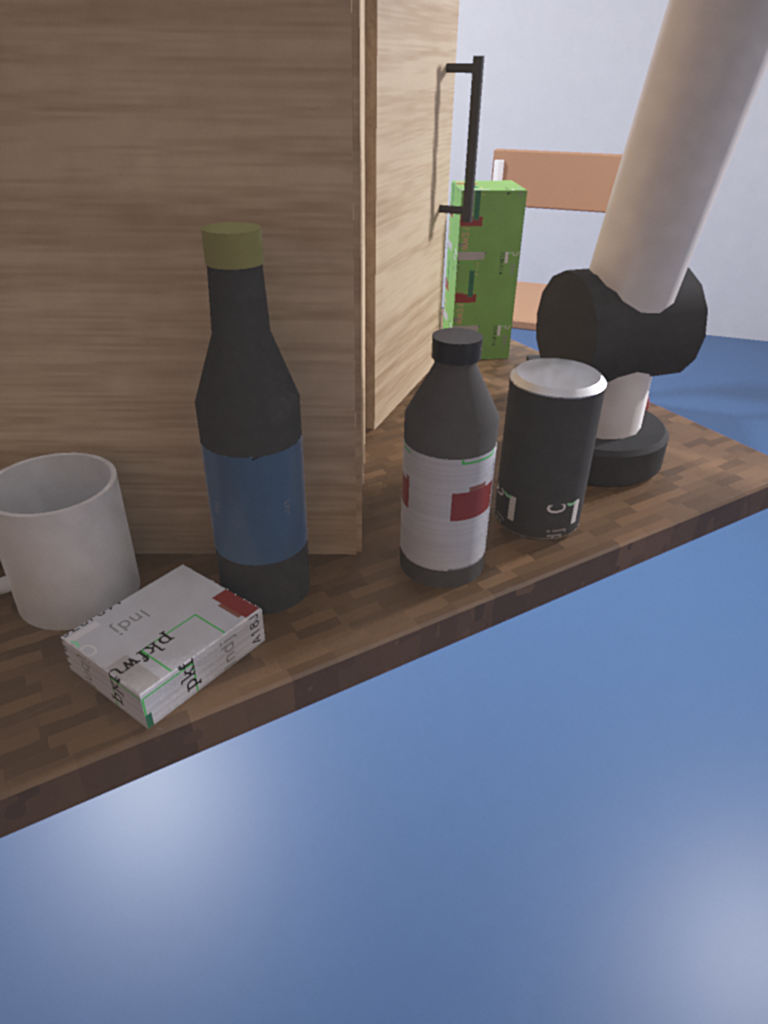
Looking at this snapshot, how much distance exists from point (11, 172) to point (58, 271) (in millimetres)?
53

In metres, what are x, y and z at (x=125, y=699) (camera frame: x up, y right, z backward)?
(-0.101, -0.139, -0.377)

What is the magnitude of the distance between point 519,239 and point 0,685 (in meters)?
0.66

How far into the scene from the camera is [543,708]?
1385 millimetres

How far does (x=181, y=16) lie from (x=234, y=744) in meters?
1.19

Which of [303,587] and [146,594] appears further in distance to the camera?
[303,587]

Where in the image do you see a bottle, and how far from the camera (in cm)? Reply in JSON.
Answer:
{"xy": [448, 465], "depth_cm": 42.9}

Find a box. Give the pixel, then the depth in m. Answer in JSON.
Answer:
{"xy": [164, 643], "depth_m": 0.394}

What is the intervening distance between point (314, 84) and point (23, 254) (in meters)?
0.19

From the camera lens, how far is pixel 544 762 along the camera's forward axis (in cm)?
127.8

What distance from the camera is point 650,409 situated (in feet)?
2.41

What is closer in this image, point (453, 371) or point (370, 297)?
point (453, 371)

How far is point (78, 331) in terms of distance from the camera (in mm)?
421

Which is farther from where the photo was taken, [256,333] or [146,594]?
[146,594]

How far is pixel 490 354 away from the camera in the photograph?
33.48 inches

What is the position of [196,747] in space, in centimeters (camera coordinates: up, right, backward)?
(-13.2, -10.5, -39.5)

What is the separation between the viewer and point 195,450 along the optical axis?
18.32 inches

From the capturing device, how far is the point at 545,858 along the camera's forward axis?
1.12 metres

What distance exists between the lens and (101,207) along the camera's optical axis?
1.261 feet
